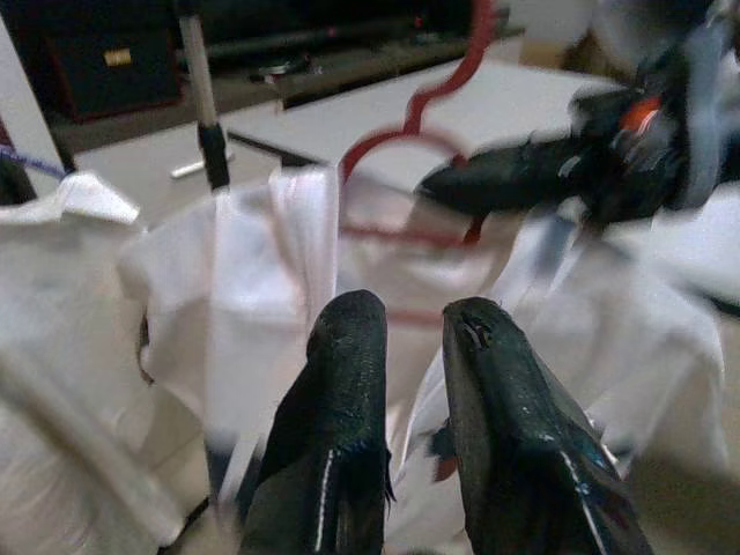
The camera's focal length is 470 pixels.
Which is more close to camera, the spot at (29, 246) or the spot at (465, 275)?
=> the spot at (465, 275)
So how far away from us is the spot at (571, 221) in this picture? (Unit: inches)
=> 9.3 in
How much distance separates the camera from the spot at (538, 448)? (Unit: inches)
=> 2.3 in
Less than 3.9 in between the lens and the spot at (630, 224)? Reply YES or NO.
=> NO
Give the depth of the spot at (561, 176) relative to the camera. (Unit: inches)
=> 8.4 in
How far back from the lens is the spot at (723, 100)? (Unit: inches)
=> 7.3 in
